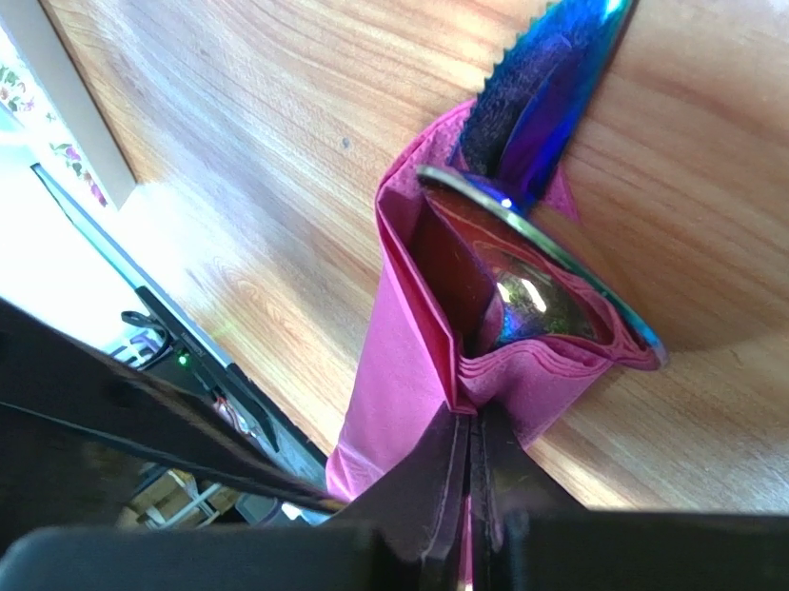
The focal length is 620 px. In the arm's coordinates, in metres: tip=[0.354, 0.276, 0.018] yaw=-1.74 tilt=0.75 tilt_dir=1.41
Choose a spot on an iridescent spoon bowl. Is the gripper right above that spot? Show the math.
Iridescent spoon bowl: pixel (527, 293)
Spot straight below the gripper: (487, 392)
Error right in the picture: about 0.016 m
Error up in the picture: about 0.053 m
Picture right, in the arm's axes = (cos(yaw), sin(yaw)) = (cos(-1.74), sin(-1.74)) = (-0.168, -0.986)
Picture up, in the arm's axes = (-sin(yaw), cos(yaw)) = (0.986, -0.168)
Move = error right * picture right + error up * picture up = 0.016 * (-0.168, -0.986) + 0.053 * (0.986, -0.168) = (0.050, -0.025) m
New position = tip + move = (0.354, 0.276) + (0.050, -0.025) = (0.404, 0.251) m
Distance to move = sqrt(0.050^2 + (-0.025)^2) = 0.056 m
Lined up (within 0.02 m)? 0.056 >= 0.02, so no
